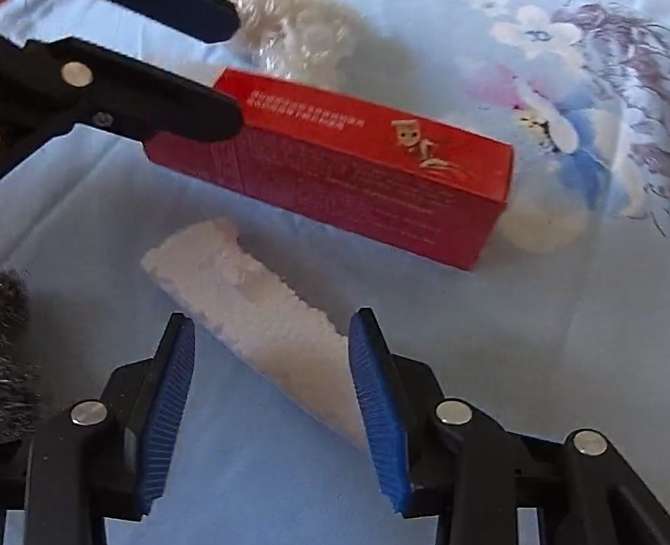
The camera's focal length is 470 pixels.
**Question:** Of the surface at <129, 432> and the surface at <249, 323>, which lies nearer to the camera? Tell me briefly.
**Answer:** The closer one is the surface at <129, 432>.

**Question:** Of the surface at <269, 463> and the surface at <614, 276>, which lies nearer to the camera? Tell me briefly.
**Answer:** The closer one is the surface at <269, 463>.

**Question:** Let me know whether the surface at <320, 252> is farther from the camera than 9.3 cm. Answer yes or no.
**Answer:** Yes.

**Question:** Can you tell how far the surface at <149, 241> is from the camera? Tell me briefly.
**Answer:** I'd say 17.0 cm.

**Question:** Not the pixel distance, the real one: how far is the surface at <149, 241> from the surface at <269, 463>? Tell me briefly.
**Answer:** That's roughly 9.3 cm.

